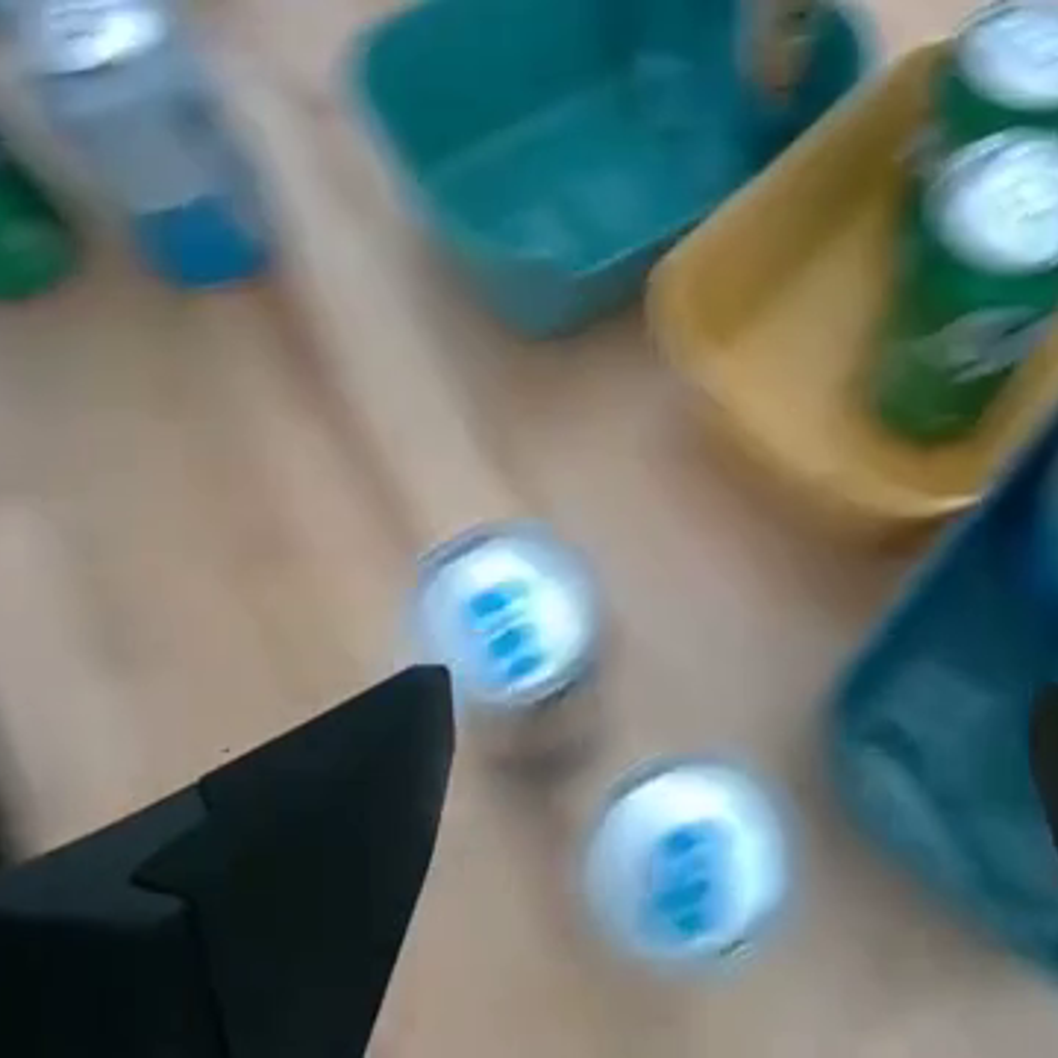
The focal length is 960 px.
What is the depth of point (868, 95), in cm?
37.8
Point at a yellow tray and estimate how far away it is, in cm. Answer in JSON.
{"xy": [765, 295], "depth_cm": 42.9}
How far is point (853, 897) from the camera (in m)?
0.347
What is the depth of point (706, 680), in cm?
37.5
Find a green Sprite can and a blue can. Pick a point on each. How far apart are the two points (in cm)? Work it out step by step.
Green Sprite can: pixel (1021, 77), depth ~ 32.6 cm
Blue can: pixel (119, 77), depth ~ 33.3 cm
Gap across the image ~ 31.5 cm
Depth gap = 33.3 - 32.6 = 0.7 cm
Straight-line distance = sqrt(gap across the image**2 + depth gap**2) = sqrt(31.5**2 + 0.7**2) = 31.5 cm
